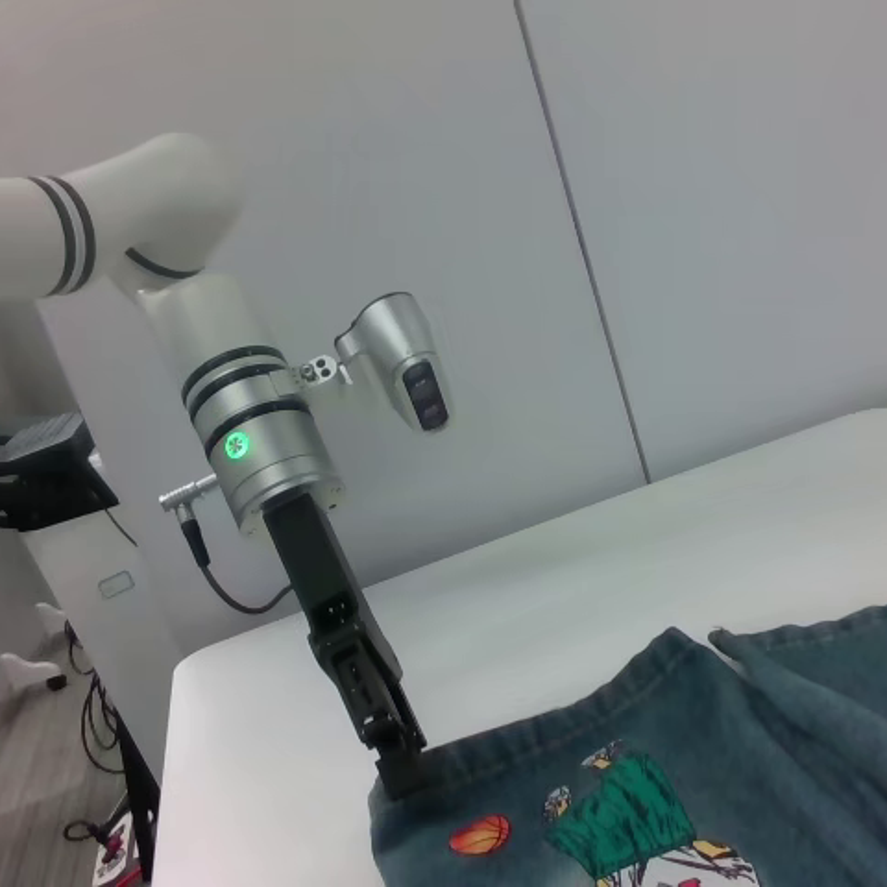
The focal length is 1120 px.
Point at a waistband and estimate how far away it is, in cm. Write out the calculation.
Location: (455, 765)
Edges: (373, 809), (701, 646)
Size in pixels = sqrt((701 - 373)^2 + (809 - 646)^2) = 366 px
Actual size ≈ 16.6 cm
Distance from the camera = focal length * actual size / size in pixels = 1120 * 16.6 / 366 = 50.8 cm
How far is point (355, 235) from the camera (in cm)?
79.2
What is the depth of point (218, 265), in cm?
78.1
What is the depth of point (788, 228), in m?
0.85
